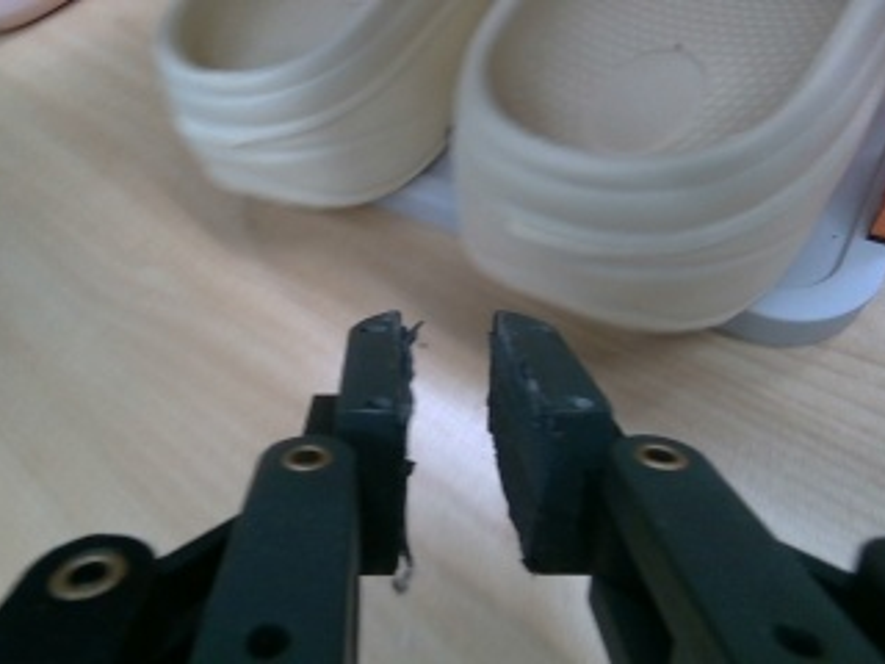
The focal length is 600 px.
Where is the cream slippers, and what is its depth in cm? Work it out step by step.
Position in the image: (535, 153)
Edge pixels: (454, 166), (844, 166)
Size in the image = 844 - 454 = 390 px
Physical size ~ 7.9 cm
Depth = focal length * physical size / size in the image = 600 * 7.9 / 390 = 12.2 cm
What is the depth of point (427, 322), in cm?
17.9
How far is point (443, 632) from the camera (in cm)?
13.7
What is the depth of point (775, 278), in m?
0.136
